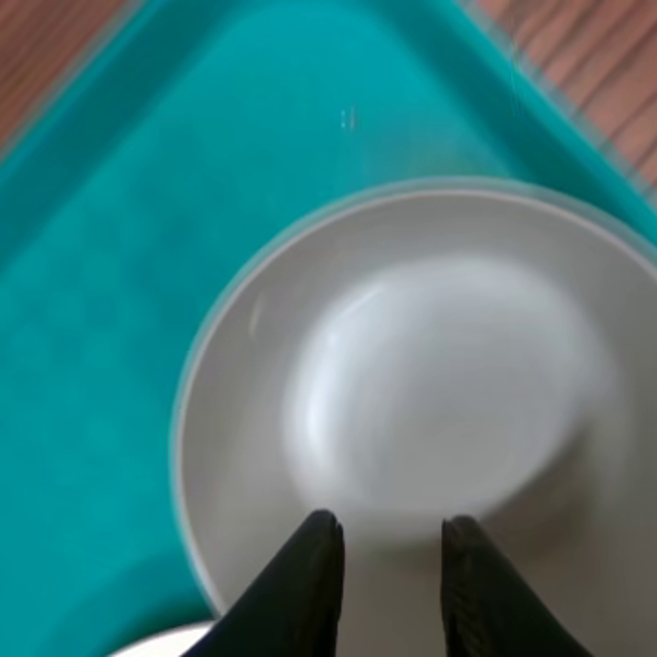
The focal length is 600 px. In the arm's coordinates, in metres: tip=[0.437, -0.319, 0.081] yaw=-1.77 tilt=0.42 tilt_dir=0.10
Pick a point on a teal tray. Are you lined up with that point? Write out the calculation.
Teal tray: at (252, 106)
Spot straight below the gripper: (421, 441)
Error right in the image ~ -0.051 m
Error up in the image ~ 0.093 m
Image right, in the arm's axes = (cos(yaw), sin(yaw)) = (cos(-1.77), sin(-1.77)) = (-0.198, -0.980)
Image up, in the arm's axes = (-sin(yaw), cos(yaw)) = (0.980, -0.198)
Move = error right * image right + error up * image up = -0.051 * (-0.198, -0.980) + 0.093 * (0.980, -0.198) = (0.101, 0.032) m
Goal = tip + move = (0.437, -0.319) + (0.101, 0.032) = (0.538, -0.287) m
Length of the move = sqrt(0.101**2 + 0.032**2) = 0.106 m
Lined up (within 0.02 m)? 0.106 >= 0.02, so no
